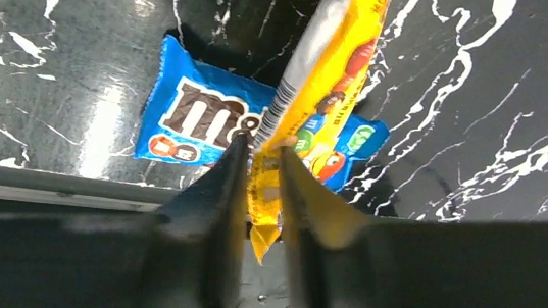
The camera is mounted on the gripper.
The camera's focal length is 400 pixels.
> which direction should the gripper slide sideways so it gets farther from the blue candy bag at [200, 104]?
right
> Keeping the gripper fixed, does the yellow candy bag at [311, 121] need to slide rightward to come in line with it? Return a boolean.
false
